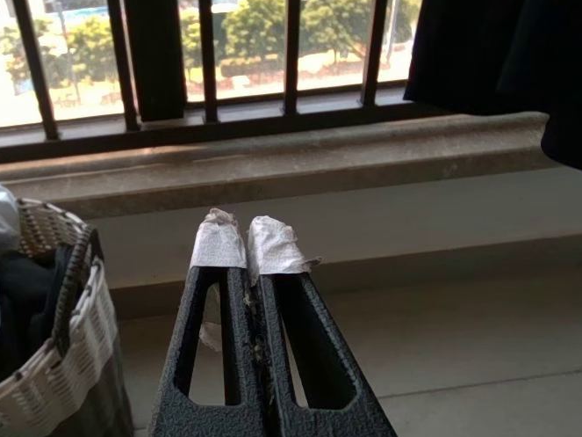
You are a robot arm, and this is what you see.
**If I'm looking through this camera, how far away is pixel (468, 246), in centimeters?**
Pixel (468, 246) sits about 103cm away.

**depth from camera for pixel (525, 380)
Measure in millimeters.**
Roughly 882mm from the viewpoint.

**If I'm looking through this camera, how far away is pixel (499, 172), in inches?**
Looks like 40in.

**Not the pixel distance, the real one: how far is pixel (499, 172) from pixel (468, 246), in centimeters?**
13cm or so.

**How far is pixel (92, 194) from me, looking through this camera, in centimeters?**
Around 84cm.

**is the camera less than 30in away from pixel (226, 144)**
Nope

